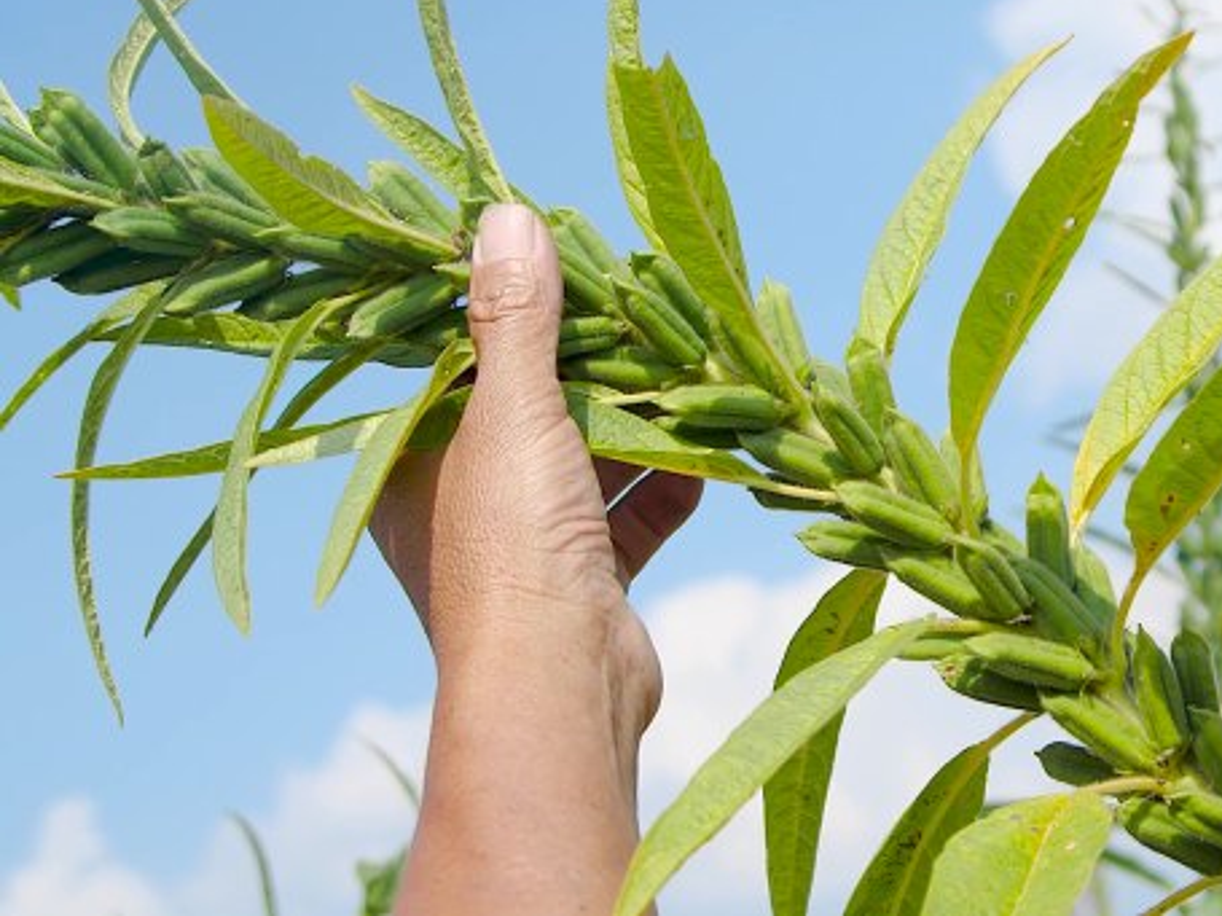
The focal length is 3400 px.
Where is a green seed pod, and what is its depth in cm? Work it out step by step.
Pixel: (119, 272)
Endpoints: (57, 283), (189, 261)
Size in the image = sqrt((189 - 57)**2 + (283 - 261)**2) = 134 px
Real size ~ 3.0 cm
Depth = focal length * real size / size in the image = 3400 * 3.0 / 134 = 76.1 cm
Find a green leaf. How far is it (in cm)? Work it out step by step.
Pixel: (81, 487)
Endpoints: (119, 718), (162, 288)
Size in the image = sqrt((162 - 119)**2 + (718 - 288)**2) = 432 px
Real size ~ 9.6 cm
Depth = focal length * real size / size in the image = 3400 * 9.6 / 432 = 75.6 cm
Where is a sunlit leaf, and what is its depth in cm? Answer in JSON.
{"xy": [1212, 315], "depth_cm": 71.1}
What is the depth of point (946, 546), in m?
0.715
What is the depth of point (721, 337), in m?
0.742
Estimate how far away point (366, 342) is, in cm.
75.2
